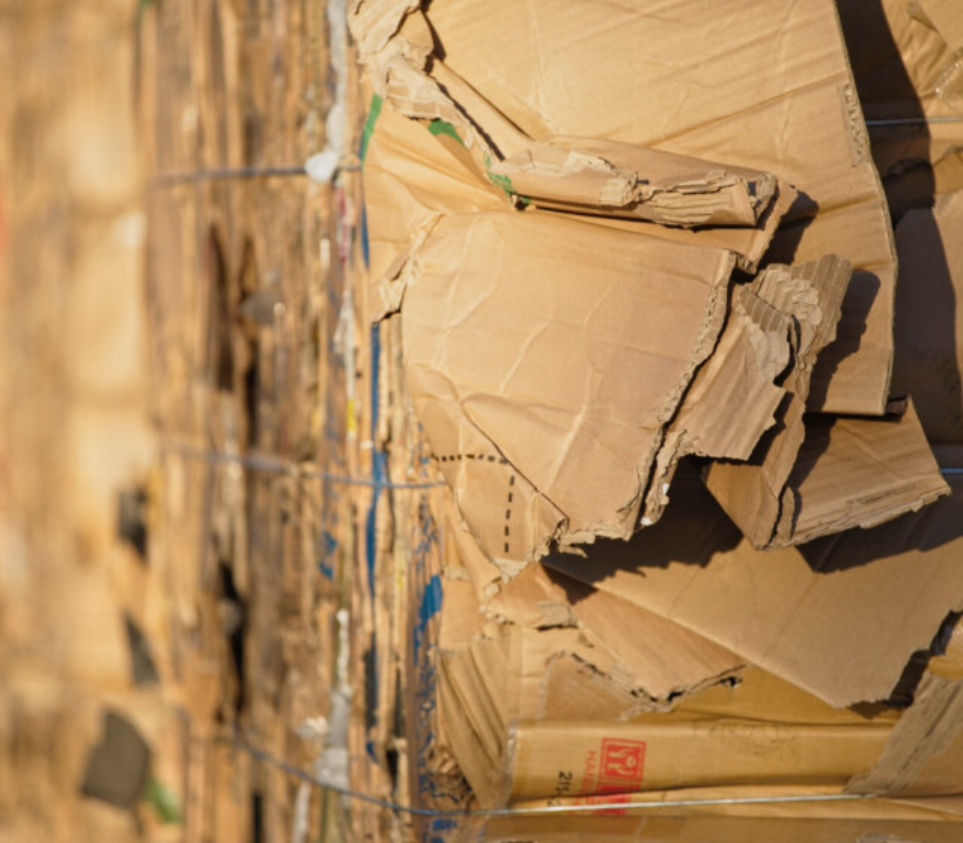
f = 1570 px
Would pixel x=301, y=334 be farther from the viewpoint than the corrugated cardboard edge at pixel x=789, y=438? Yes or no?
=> yes
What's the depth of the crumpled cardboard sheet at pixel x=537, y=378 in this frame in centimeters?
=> 112.2
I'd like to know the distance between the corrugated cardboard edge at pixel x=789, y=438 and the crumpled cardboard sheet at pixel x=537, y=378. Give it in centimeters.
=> 18.2
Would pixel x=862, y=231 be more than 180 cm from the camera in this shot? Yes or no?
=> no
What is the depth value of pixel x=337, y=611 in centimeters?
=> 134.3
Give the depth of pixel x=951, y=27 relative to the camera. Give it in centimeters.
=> 120.3
